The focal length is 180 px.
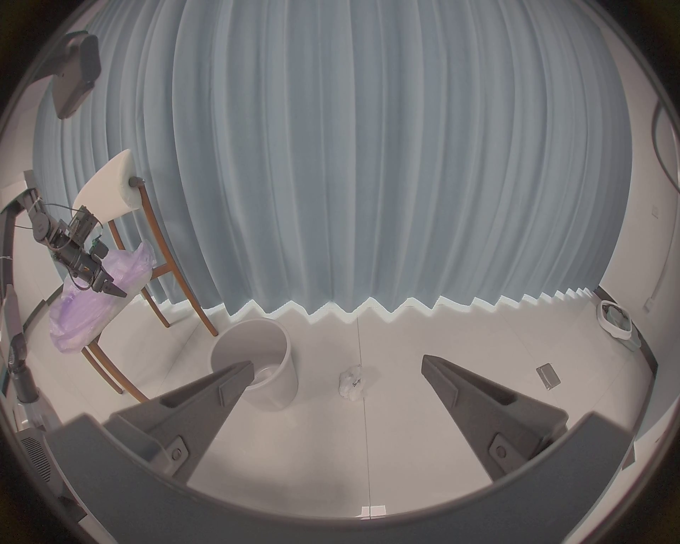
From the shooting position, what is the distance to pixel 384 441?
15.41 inches

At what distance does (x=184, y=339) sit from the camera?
673mm

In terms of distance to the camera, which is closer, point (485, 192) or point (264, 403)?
point (264, 403)

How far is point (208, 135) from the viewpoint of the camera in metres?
0.472

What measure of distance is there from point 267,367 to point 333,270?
456mm

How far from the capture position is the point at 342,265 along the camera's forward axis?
702mm

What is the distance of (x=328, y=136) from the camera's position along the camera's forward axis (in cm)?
48.8

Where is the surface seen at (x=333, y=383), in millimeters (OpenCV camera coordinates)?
(-19, 365, 555)

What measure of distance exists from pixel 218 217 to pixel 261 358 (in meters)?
0.557

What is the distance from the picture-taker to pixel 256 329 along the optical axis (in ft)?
1.742

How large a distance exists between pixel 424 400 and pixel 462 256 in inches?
23.47

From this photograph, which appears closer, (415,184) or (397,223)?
(415,184)

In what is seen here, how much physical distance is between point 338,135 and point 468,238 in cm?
63.3

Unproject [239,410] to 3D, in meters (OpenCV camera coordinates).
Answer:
(-0.319, 0.438, 0.460)

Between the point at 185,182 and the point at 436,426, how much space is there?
1.115m

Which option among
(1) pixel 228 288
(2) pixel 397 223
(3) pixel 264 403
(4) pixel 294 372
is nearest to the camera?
(3) pixel 264 403

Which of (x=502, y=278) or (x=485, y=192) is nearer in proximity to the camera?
(x=485, y=192)

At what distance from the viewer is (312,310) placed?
2.669 ft

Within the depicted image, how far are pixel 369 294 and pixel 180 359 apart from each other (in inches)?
36.34

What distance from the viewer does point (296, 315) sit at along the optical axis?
2.677 feet

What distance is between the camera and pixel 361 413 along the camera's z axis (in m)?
0.469

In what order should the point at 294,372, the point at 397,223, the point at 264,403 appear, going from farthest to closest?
1. the point at 397,223
2. the point at 294,372
3. the point at 264,403

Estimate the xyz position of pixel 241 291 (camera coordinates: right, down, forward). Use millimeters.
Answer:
(-468, 86, 819)
